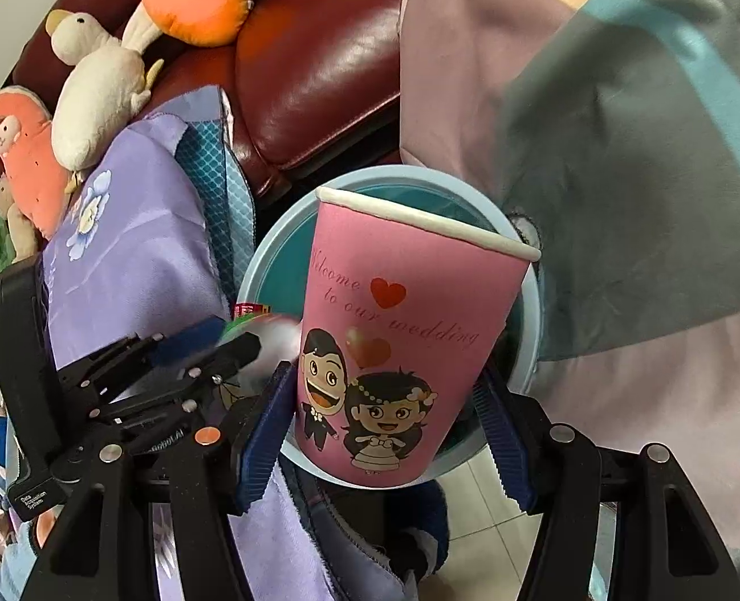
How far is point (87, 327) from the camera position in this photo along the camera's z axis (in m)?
0.30

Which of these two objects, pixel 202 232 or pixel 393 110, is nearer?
pixel 202 232

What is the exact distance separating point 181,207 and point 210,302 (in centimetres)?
10.5

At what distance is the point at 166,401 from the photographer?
5.66 inches

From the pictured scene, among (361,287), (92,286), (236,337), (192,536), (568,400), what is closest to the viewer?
(192,536)

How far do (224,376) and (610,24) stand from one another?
0.23 metres

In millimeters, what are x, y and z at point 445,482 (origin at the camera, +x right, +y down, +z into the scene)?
(134, 337, 572)

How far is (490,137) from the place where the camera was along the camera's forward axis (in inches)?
6.81

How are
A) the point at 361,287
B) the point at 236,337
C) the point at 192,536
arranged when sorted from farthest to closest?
1. the point at 236,337
2. the point at 361,287
3. the point at 192,536

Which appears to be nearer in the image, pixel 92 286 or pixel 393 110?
pixel 92 286

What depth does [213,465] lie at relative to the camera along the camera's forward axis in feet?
0.23

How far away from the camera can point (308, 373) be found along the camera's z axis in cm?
10.0

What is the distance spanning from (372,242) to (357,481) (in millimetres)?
78

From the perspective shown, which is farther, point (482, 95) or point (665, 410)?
point (482, 95)

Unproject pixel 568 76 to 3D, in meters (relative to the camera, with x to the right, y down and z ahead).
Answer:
(0.081, -0.092, 0.105)

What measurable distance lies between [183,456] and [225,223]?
0.36 metres

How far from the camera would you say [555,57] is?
0.10 m

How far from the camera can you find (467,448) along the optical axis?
0.19 metres

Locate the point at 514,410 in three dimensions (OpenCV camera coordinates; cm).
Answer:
(3.8, 3.0, 8.4)

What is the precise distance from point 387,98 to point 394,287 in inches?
15.64

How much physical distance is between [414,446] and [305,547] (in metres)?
0.20

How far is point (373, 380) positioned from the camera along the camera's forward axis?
8.8cm

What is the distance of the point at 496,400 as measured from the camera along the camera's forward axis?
0.09 meters
